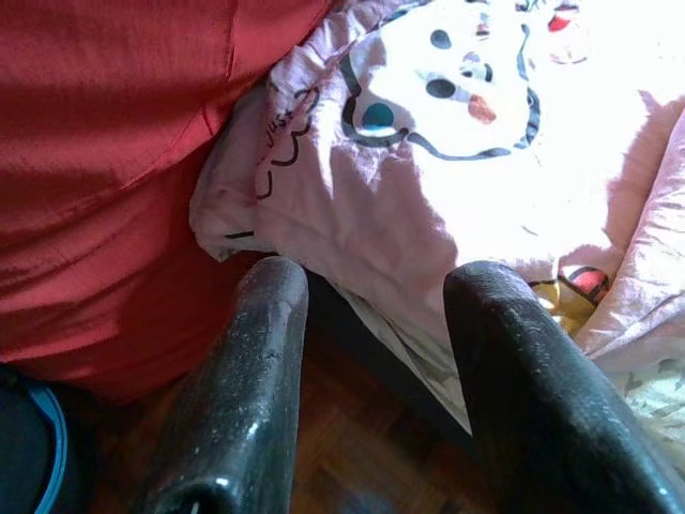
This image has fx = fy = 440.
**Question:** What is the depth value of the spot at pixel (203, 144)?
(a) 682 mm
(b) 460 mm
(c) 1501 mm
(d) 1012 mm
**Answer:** (b)

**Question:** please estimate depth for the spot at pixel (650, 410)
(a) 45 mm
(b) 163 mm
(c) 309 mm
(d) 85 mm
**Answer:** (c)

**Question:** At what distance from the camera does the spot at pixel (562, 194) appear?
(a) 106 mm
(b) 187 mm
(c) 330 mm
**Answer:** (c)

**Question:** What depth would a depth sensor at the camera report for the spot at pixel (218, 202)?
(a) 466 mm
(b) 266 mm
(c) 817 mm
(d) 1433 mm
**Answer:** (a)

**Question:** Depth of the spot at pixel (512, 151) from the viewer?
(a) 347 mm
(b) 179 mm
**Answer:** (a)

